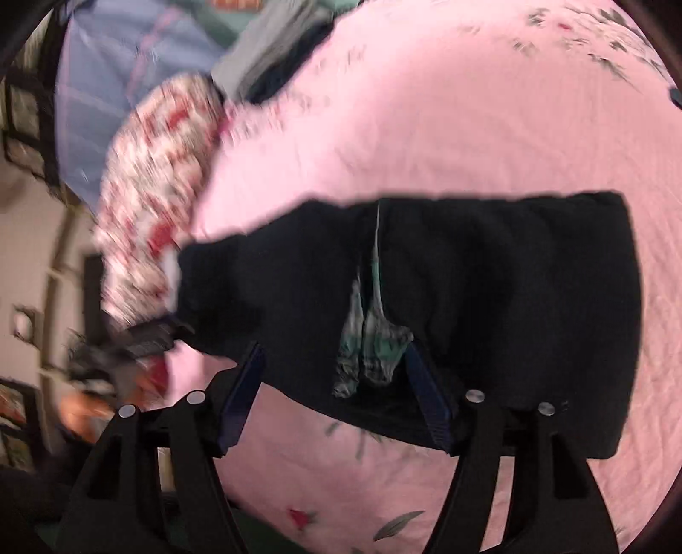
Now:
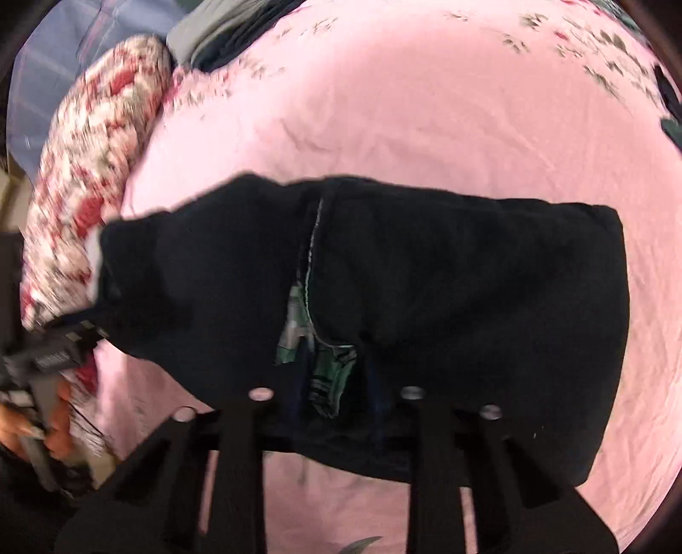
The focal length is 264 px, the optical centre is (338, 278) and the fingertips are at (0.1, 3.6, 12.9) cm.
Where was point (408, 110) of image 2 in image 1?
[440, 129]
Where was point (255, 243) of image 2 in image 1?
[319, 256]
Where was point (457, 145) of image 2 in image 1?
[482, 154]
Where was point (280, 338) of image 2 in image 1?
[343, 330]
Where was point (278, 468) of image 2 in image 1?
[339, 443]
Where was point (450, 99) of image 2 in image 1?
[473, 113]
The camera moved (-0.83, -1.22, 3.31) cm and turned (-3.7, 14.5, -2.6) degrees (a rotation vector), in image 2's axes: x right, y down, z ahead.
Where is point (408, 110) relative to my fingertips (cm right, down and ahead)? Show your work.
Same point in image 1: (440, 129)
Lens distortion: too large to triangulate
Depth by eye ≈ 16.2 cm
Right of the camera ≈ 5.3 cm
Down from the camera ≈ -12.5 cm
Offset = (right, down, depth) - fingertips = (5.3, -12.5, 16.2) - (0.1, 3.6, 12.9) = (5.2, -16.1, 3.3) cm
Between the fingers? no
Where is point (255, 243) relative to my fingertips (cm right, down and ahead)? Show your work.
Same point in image 1: (319, 256)
Lens distortion: too large to triangulate
Depth by eye ≈ 15.0 cm
Right of the camera ≈ -4.9 cm
Down from the camera ≈ -2.1 cm
Offset = (right, down, depth) - fingertips = (-4.9, -2.1, 15.0) - (0.1, 3.6, 12.9) = (-5.0, -5.7, 2.1) cm
Between the fingers? no
